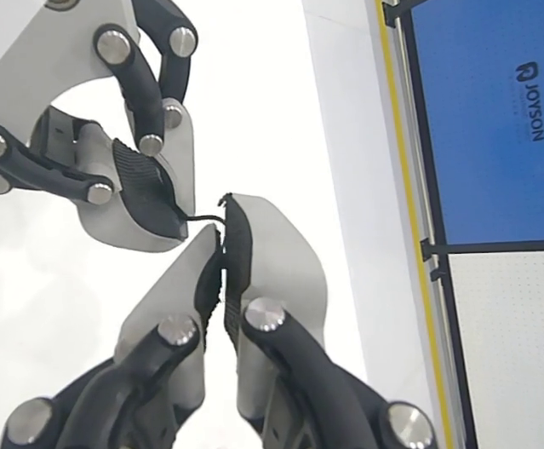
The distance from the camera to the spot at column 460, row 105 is 217.0 cm.
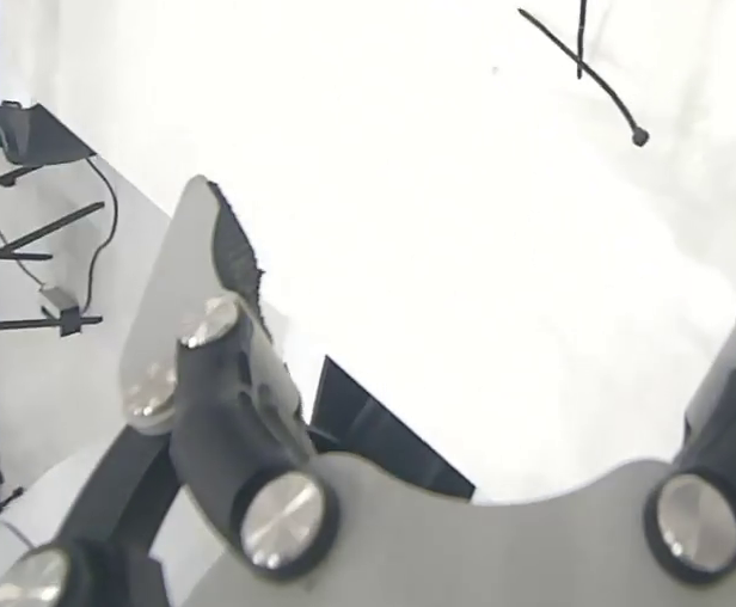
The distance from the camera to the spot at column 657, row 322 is 20.5 cm.
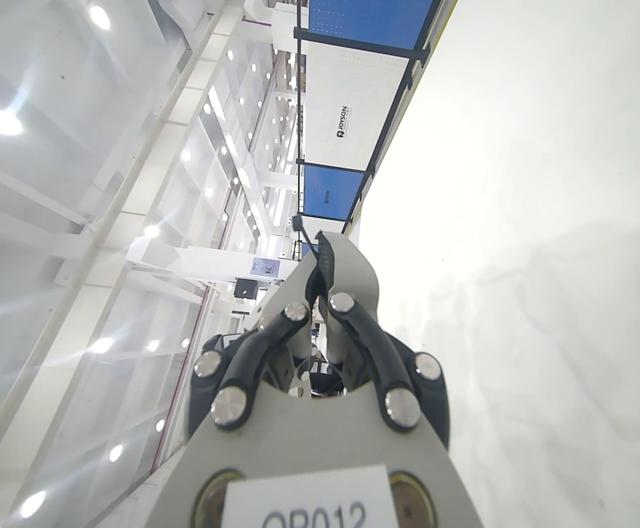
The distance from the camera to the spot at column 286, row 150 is 725.5 cm.
